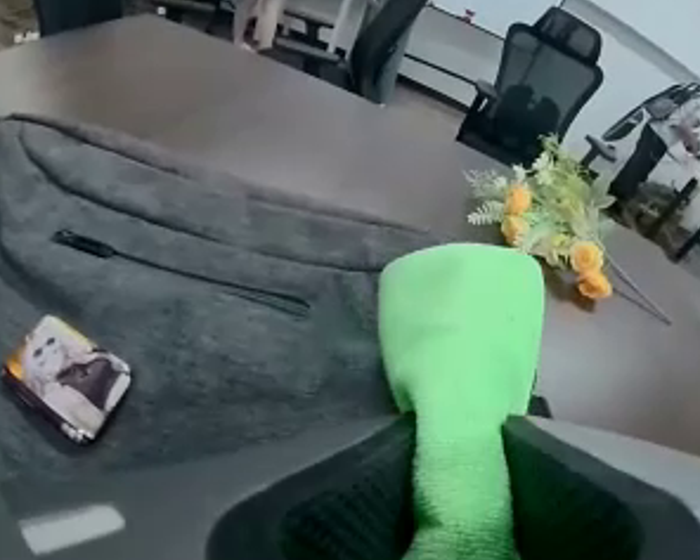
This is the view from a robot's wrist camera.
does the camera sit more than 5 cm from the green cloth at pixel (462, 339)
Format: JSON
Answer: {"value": true}
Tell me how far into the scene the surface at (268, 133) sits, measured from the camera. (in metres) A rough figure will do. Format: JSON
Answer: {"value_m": 0.43}
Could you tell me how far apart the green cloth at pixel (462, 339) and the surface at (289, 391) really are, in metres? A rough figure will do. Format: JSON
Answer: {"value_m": 0.09}
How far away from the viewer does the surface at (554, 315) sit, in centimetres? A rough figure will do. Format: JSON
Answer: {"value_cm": 34}
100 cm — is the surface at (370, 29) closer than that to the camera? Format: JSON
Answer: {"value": false}
